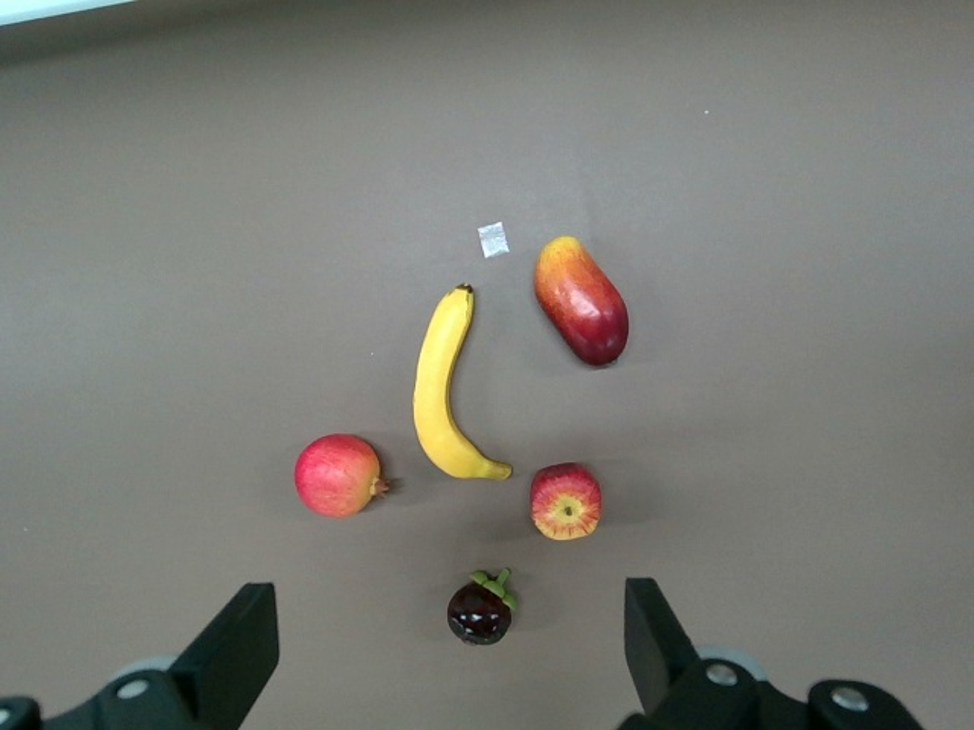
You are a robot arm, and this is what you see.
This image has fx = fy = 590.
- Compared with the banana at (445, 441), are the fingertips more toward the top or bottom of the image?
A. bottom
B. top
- A. bottom
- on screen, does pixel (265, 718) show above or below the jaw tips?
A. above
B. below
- B. below
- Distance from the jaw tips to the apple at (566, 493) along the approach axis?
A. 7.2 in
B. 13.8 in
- B. 13.8 in
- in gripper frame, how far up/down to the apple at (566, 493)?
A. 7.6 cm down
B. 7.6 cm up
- A. 7.6 cm down
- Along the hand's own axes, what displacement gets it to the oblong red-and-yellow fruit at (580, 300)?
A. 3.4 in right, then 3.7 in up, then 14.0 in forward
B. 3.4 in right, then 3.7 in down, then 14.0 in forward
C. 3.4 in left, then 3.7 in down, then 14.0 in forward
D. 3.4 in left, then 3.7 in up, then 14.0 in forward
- A. 3.4 in right, then 3.7 in up, then 14.0 in forward
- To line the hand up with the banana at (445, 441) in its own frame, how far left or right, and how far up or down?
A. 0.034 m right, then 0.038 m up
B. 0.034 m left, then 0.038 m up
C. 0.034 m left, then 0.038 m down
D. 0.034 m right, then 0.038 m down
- C. 0.034 m left, then 0.038 m down
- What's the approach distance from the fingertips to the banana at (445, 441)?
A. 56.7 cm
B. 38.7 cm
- B. 38.7 cm
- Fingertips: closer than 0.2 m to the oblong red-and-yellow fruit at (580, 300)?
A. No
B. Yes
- A. No
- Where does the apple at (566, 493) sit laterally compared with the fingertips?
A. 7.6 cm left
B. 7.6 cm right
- B. 7.6 cm right
